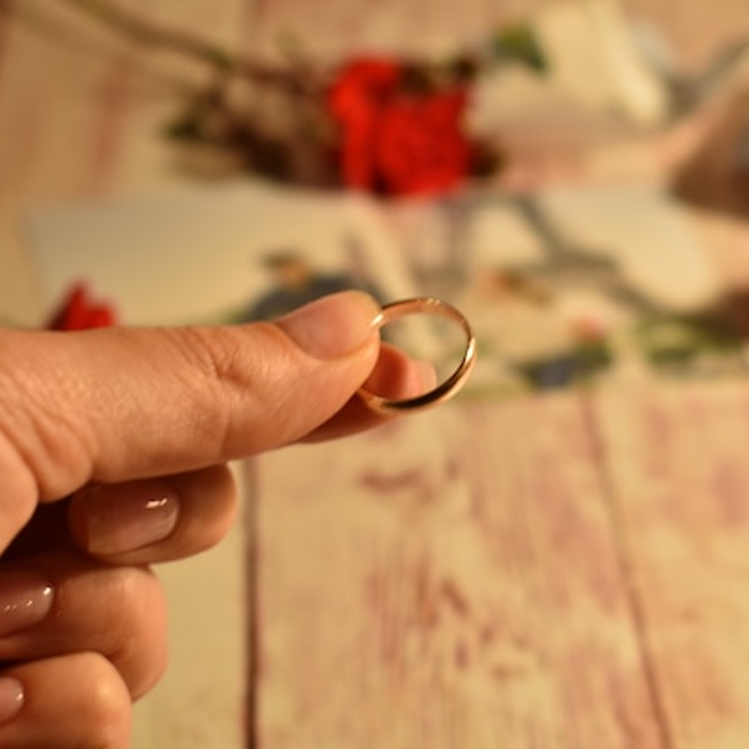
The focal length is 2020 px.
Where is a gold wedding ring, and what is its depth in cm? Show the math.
Pixel: (440, 387)
Edges: (408, 412), (440, 300)
Apparent span = sqrt((440 - 408)^2 + (412 - 300)^2) = 116 px
Real span: about 2.0 cm
Depth = focal length * real span / apparent span = 2020 * 2.0 / 116 = 34.8 cm
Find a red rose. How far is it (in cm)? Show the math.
Pixel: (397, 130)
Edges: (334, 81), (464, 178)
Apparent span = sqrt((464 - 334)^2 + (178 - 81)^2) = 162 px
Real span: about 4.4 cm
Depth = focal length * real span / apparent span = 2020 * 4.4 / 162 = 54.9 cm
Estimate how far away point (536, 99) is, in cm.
56.6
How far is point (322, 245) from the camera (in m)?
0.53
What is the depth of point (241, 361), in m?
0.34
